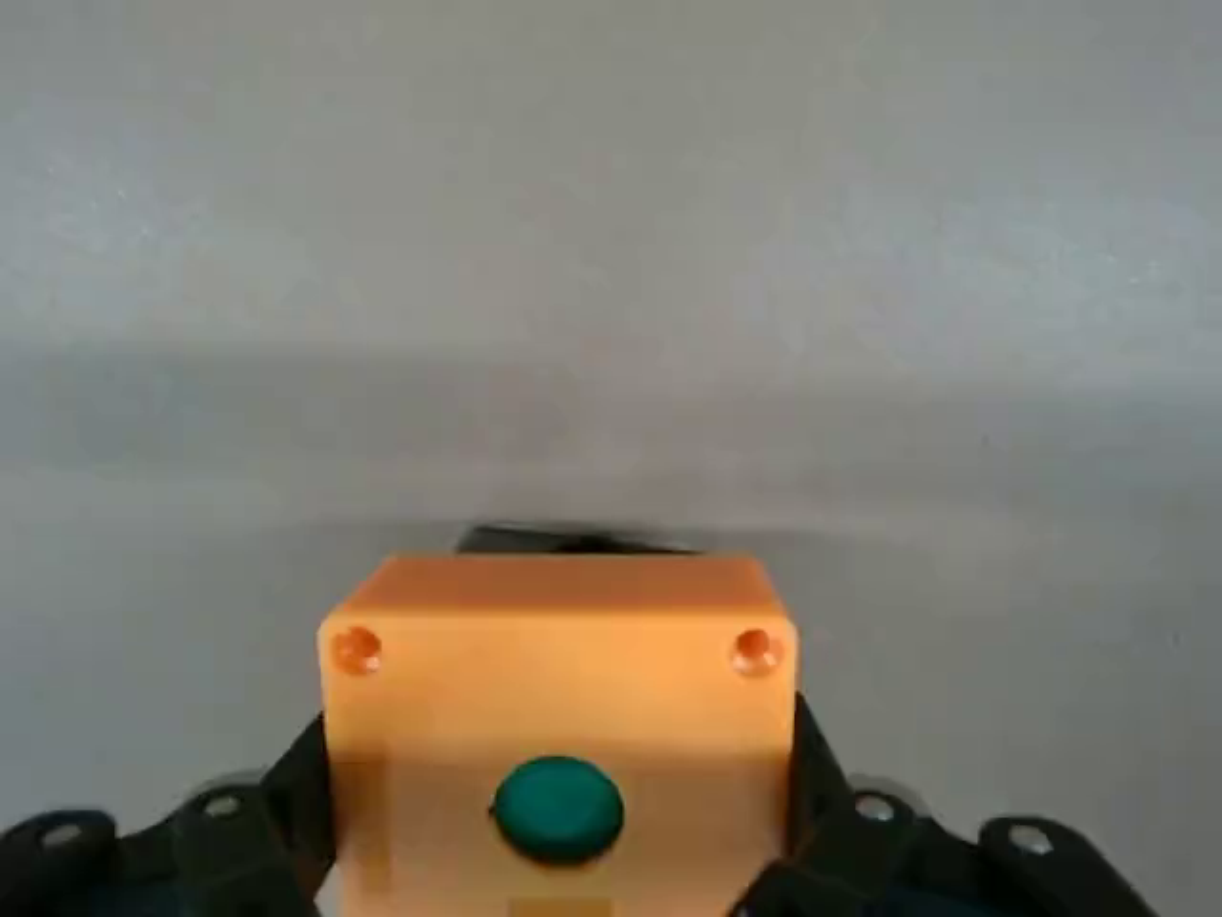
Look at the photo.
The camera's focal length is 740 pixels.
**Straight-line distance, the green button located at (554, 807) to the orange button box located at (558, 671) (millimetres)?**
24 millimetres.

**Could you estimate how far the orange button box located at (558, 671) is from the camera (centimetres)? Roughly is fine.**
12 centimetres.

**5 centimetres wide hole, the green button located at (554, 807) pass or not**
Yep.

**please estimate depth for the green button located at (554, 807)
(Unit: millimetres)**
120 millimetres.

